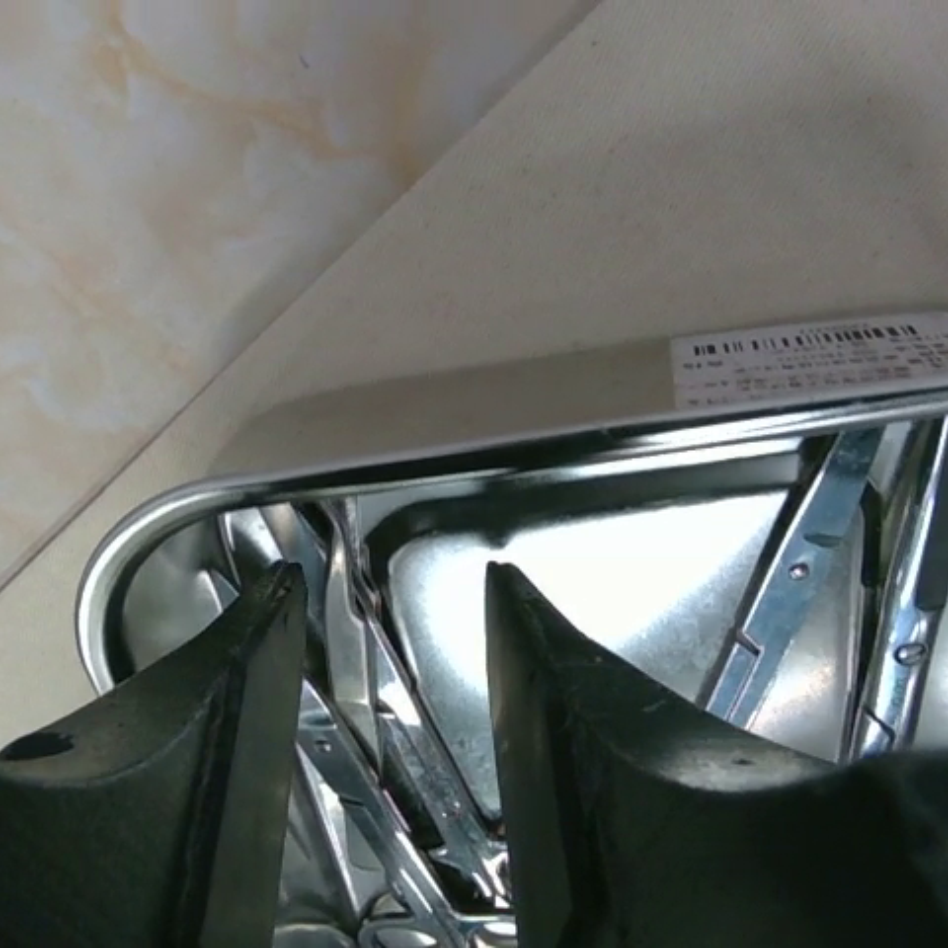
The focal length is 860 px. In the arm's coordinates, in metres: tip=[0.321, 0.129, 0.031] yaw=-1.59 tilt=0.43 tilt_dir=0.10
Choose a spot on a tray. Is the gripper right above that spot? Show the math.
Tray: pixel (469, 405)
Going straight down, the gripper lands at: (396, 548)
Offset right in the picture: about 0.012 m
Offset up in the picture: about 0.032 m
Picture right, in the arm's axes = (cos(yaw), sin(yaw)) = (cos(-1.59), sin(-1.59)) = (-0.019, -1.000)
Picture up, in the arm's axes = (-sin(yaw), cos(yaw)) = (1.000, -0.019)
Move = offset right * picture right + offset up * picture up = 0.012 * (-0.019, -1.000) + 0.032 * (1.000, -0.019) = (0.032, -0.013) m
Target = tip + move = (0.321, 0.129) + (0.032, -0.013) = (0.353, 0.116) m
Distance to move = sqrt(0.032^2 + (-0.013)^2) = 0.035 m
Lined up (within 0.02 m)? 0.035 >= 0.02, so no
